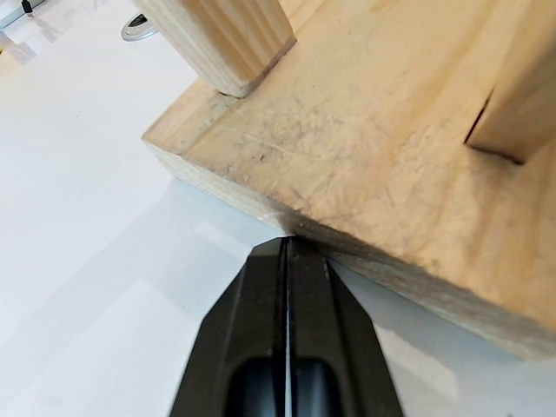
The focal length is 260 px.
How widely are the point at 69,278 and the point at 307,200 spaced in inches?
4.50

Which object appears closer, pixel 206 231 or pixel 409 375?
pixel 409 375

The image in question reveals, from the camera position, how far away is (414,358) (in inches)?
2.91

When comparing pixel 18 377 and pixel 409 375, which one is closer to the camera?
pixel 409 375

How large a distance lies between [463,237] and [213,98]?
0.099 meters

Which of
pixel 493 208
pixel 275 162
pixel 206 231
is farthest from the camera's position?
pixel 206 231

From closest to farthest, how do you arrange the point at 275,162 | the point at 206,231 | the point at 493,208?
the point at 493,208, the point at 275,162, the point at 206,231

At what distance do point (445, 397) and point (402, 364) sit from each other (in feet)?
0.039

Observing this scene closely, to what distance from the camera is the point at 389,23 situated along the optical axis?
0.311ft

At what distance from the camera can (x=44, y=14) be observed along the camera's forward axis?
0.389 meters

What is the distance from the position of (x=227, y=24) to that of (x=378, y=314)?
0.104m

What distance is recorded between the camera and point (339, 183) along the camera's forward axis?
74 millimetres

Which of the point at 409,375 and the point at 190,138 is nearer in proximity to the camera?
the point at 409,375

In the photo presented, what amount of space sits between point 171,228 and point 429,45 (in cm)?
11.7

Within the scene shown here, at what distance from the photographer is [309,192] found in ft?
0.247

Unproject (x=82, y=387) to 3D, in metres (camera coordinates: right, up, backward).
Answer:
(-0.071, -0.056, -0.092)

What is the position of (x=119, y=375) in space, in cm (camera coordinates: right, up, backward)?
(-5.6, -5.1, -9.1)

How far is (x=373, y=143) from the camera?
77mm

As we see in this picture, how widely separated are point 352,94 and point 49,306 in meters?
0.147

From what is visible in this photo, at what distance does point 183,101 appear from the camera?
0.112m

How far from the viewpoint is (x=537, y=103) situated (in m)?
0.053

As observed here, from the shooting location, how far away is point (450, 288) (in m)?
0.061

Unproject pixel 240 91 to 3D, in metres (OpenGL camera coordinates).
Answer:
(-0.017, 0.052, -0.101)
